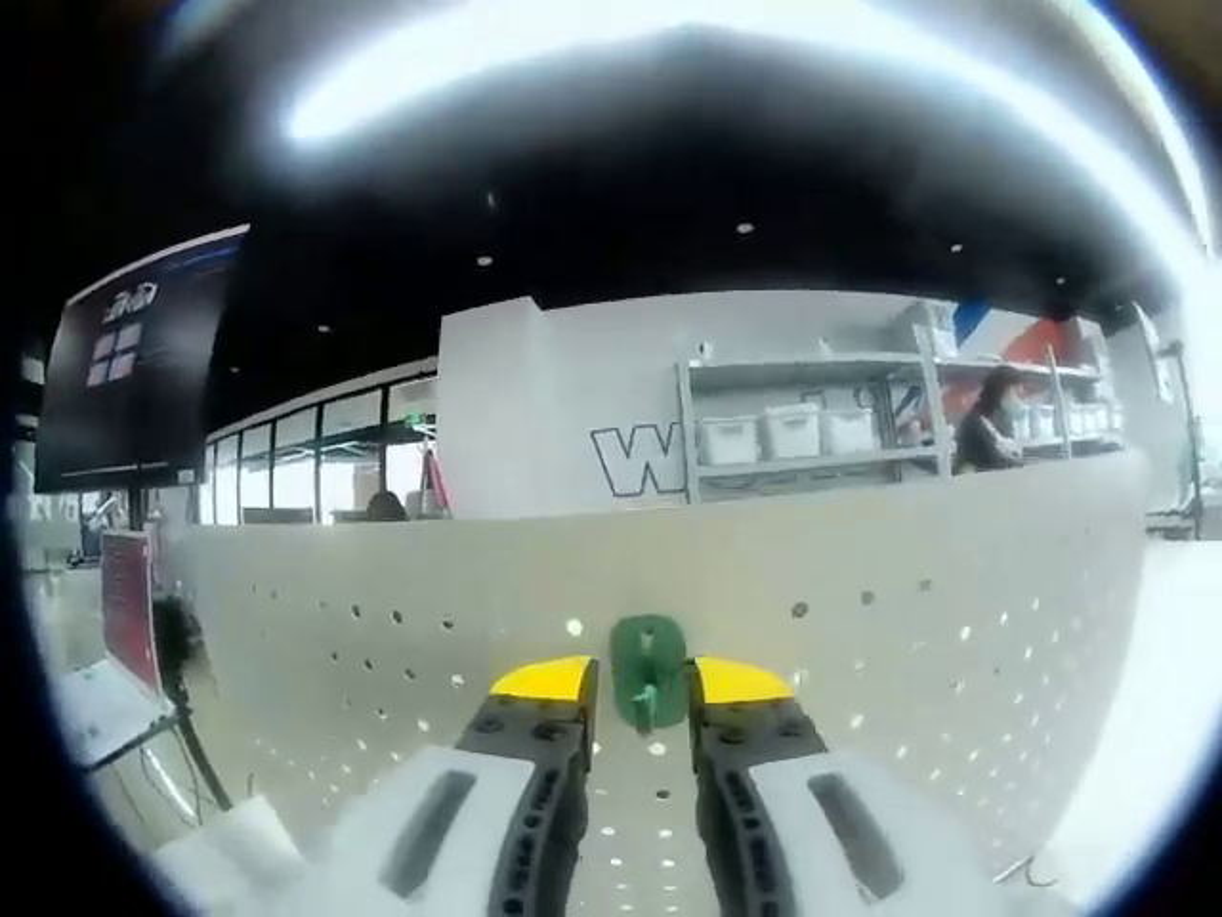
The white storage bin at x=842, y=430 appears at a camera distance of 1924 millimetres.
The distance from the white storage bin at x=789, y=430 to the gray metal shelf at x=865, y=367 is 791 millimetres.
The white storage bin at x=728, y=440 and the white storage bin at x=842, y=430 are 629 millimetres apart.
